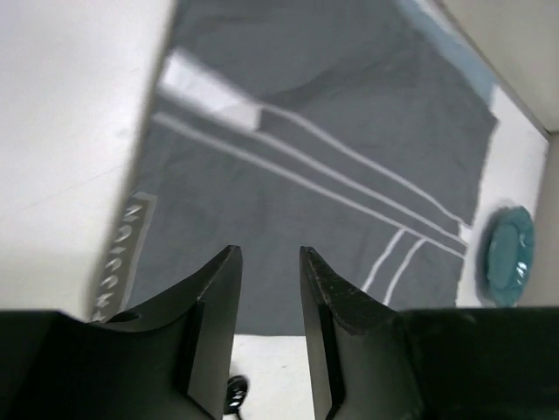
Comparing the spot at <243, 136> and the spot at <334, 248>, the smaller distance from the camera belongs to the spot at <243, 136>.
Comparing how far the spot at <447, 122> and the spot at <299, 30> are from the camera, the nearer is the spot at <299, 30>.
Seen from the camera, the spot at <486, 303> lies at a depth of 0.638 m.
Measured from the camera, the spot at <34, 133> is 0.216 m away.
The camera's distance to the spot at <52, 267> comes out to 0.230 m.
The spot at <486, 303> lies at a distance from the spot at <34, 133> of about 0.721 m.
